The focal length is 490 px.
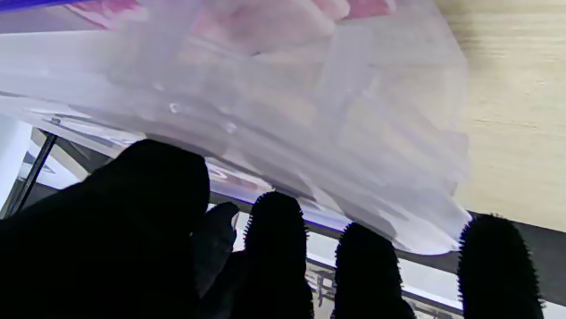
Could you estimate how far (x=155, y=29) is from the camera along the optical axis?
0.09m

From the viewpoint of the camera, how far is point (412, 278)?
52.8 centimetres

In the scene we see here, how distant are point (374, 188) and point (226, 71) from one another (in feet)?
0.16

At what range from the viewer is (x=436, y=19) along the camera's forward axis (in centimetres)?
17.0

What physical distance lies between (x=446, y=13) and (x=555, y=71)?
0.06 metres

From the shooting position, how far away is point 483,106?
0.836ft

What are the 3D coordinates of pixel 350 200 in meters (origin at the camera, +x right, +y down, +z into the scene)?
(0.016, 0.010, 0.122)

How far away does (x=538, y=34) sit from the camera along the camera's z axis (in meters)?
0.18

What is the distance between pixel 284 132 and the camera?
99 millimetres

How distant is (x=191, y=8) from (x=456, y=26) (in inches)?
4.98

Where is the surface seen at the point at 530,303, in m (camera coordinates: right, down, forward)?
(0.056, 0.032, 0.121)

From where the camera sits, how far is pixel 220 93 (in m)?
0.09

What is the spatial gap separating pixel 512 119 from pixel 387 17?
0.13 m

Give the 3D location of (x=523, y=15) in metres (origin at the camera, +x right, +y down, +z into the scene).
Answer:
(0.079, -0.048, 0.169)

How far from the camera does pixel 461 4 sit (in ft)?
0.56

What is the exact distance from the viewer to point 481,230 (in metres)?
0.13
